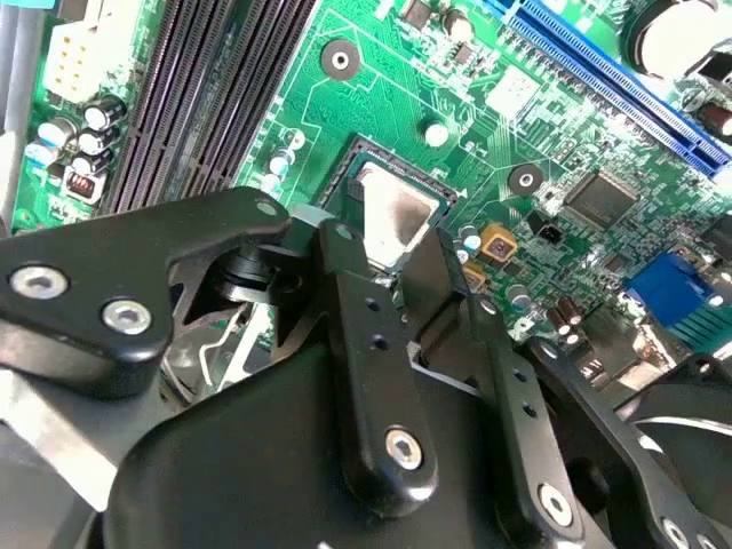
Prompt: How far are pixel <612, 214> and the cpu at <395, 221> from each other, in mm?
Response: ~80 mm

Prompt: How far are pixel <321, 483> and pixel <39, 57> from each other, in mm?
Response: ~155 mm

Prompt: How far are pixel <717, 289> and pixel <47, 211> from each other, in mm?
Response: ~253 mm

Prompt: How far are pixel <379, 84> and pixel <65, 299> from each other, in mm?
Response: ~111 mm

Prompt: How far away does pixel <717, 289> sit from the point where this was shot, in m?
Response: ~0.167 m

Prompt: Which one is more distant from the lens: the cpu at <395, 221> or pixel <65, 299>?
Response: The cpu at <395, 221>

